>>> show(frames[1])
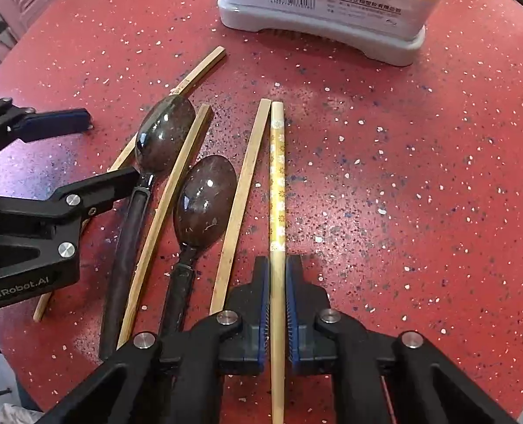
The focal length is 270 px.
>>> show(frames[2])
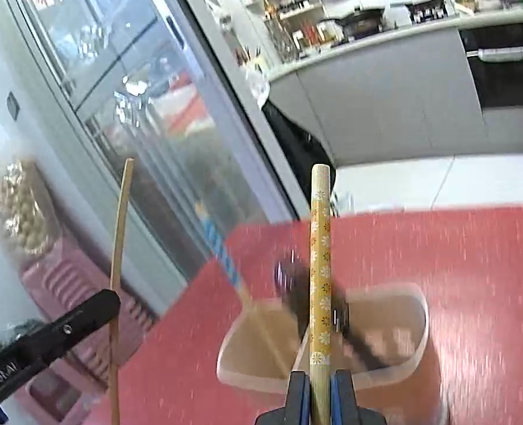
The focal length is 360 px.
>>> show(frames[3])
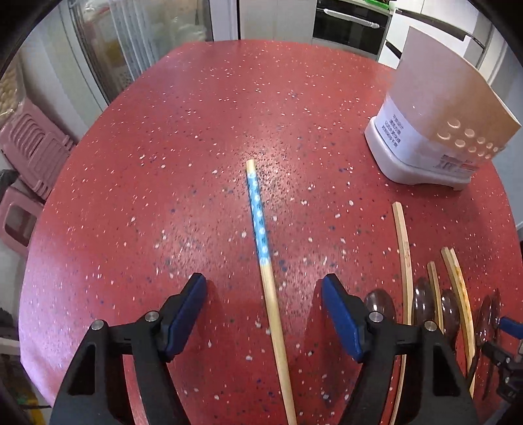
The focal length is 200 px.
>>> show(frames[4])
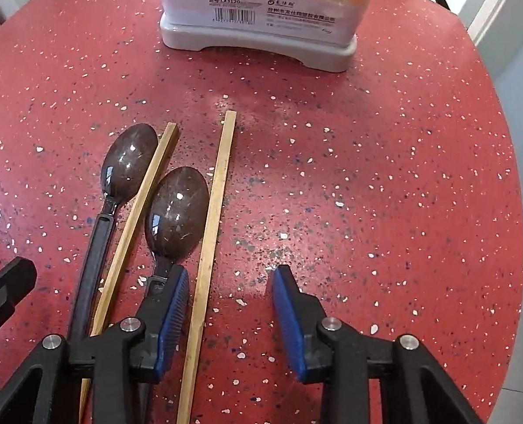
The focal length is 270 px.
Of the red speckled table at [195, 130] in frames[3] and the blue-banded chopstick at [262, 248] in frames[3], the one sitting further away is the red speckled table.
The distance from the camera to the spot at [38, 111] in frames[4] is 0.148 metres.
